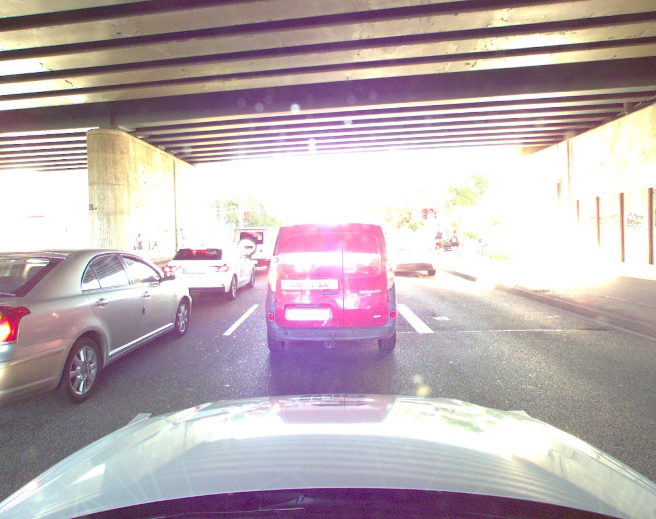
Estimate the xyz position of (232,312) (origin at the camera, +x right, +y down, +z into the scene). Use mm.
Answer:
(-2017, 1081, 8629)

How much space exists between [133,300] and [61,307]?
48.0 inches

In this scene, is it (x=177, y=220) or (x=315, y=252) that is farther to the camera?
(x=177, y=220)

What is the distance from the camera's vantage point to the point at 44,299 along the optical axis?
11.7 feet

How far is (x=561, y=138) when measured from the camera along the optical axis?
16645 millimetres

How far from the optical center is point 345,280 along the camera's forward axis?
520cm

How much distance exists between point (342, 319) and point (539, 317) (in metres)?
4.50

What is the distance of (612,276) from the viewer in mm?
11982

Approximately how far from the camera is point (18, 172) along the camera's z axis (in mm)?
21529

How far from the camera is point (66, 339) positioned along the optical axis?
3.71m

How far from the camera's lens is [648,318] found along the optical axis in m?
6.68

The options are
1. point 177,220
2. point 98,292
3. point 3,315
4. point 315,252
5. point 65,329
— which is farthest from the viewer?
point 177,220

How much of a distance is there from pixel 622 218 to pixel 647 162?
1.68m

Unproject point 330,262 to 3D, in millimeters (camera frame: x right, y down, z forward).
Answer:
(28, 29, 5208)

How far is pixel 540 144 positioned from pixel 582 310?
12101 mm

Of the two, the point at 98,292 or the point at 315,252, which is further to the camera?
the point at 315,252

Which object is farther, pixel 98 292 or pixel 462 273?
pixel 462 273

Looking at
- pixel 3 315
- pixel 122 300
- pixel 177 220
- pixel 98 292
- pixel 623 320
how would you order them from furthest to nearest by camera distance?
1. pixel 177 220
2. pixel 623 320
3. pixel 122 300
4. pixel 98 292
5. pixel 3 315

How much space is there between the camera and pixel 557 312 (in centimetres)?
808

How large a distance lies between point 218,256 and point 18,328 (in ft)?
22.6

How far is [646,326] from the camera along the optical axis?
6.42m

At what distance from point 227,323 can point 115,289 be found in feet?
10.2

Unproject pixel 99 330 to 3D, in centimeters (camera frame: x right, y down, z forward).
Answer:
(-238, 73, 430)
